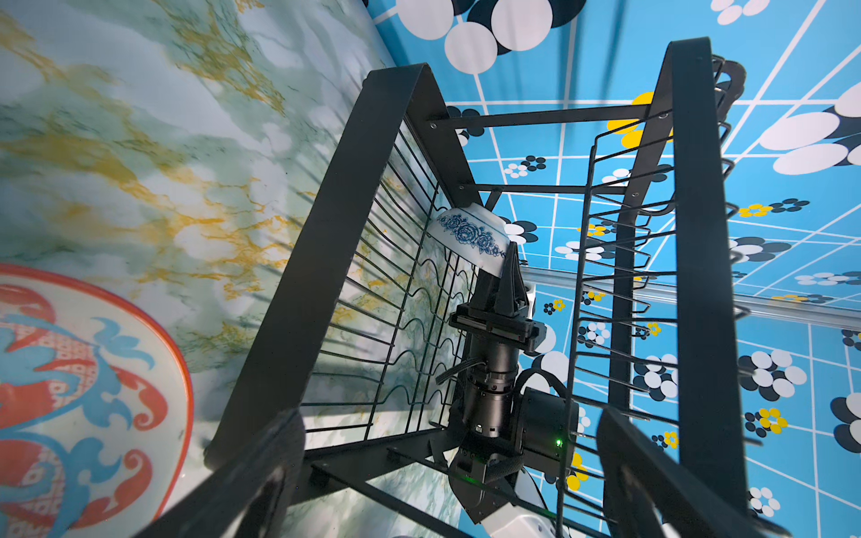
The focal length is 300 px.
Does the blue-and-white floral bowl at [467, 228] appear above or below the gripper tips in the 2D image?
above
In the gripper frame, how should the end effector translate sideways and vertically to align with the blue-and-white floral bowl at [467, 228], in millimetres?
27 millimetres to the right, 42 millimetres down
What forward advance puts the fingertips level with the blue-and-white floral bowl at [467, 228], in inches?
10.0 inches
